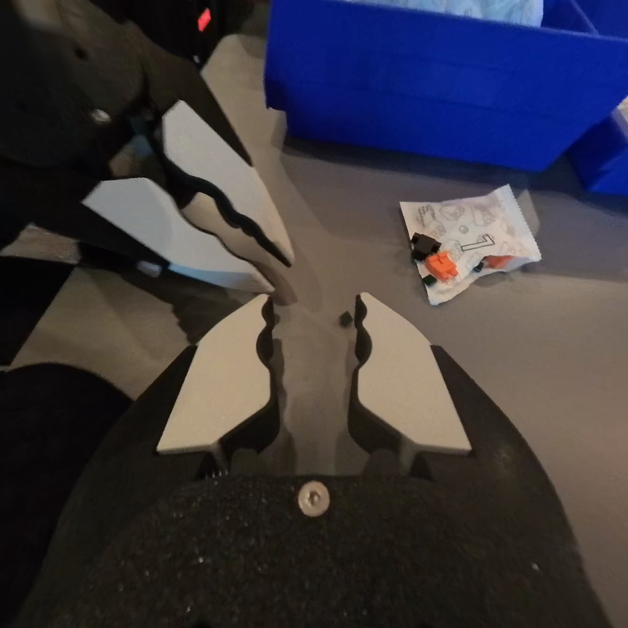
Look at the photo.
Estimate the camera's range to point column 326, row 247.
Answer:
21.6 centimeters.
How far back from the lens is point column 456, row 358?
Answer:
18.3 centimeters.
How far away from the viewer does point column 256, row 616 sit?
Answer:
3.7 centimeters.
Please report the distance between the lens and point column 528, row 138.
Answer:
23.9 centimeters.
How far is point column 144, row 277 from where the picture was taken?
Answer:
19.2 centimeters.
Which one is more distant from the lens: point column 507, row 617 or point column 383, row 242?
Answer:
Point column 383, row 242.
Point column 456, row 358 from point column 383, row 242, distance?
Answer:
10.7 centimeters.
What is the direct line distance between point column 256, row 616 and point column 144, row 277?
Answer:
20.5 centimeters.
